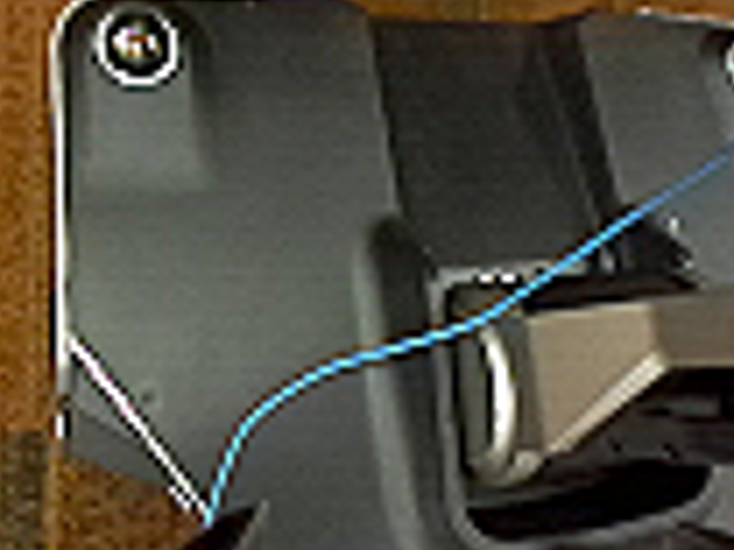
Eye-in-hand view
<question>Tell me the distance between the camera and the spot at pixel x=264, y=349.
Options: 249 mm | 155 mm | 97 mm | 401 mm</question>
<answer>401 mm</answer>
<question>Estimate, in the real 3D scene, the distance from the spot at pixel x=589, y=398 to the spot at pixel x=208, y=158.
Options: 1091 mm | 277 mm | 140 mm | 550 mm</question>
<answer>277 mm</answer>
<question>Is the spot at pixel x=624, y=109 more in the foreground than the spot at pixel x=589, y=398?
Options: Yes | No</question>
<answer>No</answer>
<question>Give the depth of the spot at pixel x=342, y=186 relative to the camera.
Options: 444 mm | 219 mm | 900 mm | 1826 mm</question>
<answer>444 mm</answer>
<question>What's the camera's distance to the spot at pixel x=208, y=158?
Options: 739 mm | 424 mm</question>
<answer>424 mm</answer>
